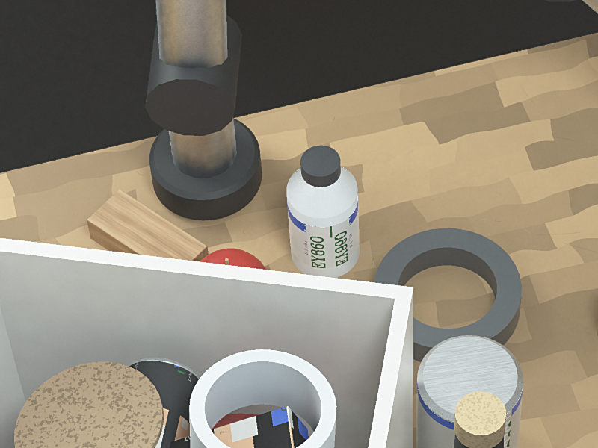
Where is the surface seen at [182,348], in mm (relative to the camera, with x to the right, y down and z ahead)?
(-81, 87, 1519)

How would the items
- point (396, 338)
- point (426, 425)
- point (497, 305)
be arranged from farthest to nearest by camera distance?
1. point (497, 305)
2. point (426, 425)
3. point (396, 338)

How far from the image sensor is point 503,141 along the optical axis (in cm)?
178.0

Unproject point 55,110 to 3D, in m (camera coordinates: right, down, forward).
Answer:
(-0.313, -0.146, 2.796)

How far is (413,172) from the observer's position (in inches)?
69.45

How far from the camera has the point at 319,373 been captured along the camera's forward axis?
1.428 m

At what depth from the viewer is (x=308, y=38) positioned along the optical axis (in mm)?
2852

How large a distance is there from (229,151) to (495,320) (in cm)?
25.2

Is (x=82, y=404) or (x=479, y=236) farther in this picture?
(x=479, y=236)

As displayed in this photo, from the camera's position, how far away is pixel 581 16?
112.38 inches

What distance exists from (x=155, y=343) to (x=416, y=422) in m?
0.225

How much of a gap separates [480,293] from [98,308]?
0.340m

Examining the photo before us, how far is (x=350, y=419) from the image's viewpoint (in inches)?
61.29

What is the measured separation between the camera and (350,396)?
1532 mm

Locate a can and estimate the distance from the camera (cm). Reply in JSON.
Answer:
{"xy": [462, 377], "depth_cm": 151.6}

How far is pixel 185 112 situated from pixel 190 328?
0.702 ft

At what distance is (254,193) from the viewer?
174.9cm

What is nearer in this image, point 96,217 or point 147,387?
point 147,387
